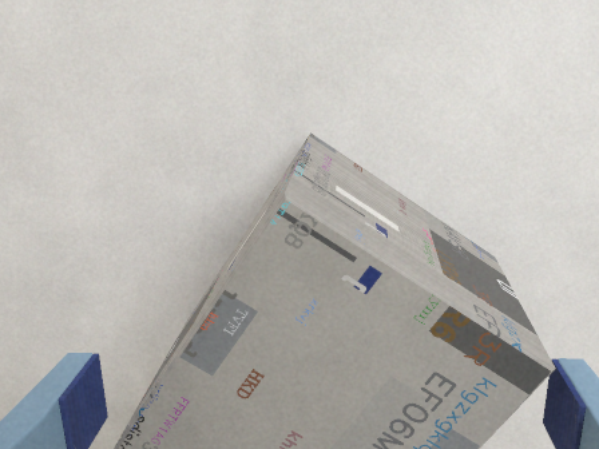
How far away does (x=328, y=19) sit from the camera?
171 mm

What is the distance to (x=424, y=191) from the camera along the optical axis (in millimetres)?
184

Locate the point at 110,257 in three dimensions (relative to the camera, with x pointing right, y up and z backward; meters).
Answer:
(-0.061, -0.011, -0.201)

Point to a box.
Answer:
(338,365)

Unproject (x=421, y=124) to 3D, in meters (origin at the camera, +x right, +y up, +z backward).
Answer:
(0.036, 0.029, -0.177)

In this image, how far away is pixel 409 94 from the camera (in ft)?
0.574

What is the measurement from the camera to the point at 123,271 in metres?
0.202

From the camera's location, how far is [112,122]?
186 millimetres

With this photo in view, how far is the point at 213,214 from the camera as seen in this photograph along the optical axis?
19.3 cm

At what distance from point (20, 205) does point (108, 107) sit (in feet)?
0.145

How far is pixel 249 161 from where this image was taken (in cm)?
18.6

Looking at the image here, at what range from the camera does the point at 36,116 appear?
0.188m
